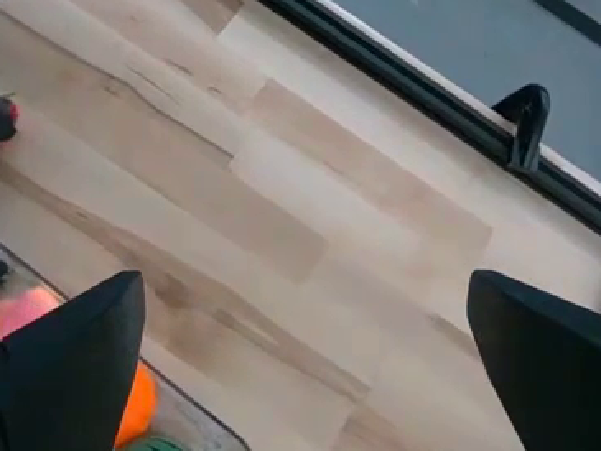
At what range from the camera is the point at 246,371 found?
1.247ft

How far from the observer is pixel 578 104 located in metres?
1.589

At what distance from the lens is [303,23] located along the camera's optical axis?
443 millimetres

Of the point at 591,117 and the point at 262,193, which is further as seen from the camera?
the point at 591,117

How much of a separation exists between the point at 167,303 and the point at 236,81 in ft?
0.599

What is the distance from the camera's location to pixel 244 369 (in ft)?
1.247

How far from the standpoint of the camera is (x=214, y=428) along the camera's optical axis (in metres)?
0.367

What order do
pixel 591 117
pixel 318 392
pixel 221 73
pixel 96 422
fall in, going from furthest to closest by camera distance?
pixel 591 117
pixel 221 73
pixel 318 392
pixel 96 422

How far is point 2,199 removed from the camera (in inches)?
14.40

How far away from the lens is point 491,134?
0.449 meters

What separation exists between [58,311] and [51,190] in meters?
0.326

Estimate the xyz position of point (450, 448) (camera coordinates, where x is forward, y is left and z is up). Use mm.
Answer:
(402, -108, -162)

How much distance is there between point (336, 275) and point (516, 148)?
0.183m

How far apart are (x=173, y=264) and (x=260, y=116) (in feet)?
0.444

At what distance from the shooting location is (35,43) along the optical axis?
15.53 inches

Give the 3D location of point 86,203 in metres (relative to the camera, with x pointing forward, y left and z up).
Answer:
(0.378, 0.155, 0.016)

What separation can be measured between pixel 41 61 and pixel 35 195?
0.106 meters

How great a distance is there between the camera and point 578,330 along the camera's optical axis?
0.266 ft

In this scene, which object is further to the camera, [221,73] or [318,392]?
[221,73]

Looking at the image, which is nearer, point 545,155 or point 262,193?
point 262,193

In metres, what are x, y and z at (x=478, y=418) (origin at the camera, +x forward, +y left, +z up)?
(0.411, -0.131, -0.144)

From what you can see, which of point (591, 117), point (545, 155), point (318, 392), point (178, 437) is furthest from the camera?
point (591, 117)

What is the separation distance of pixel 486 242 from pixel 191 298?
240 mm
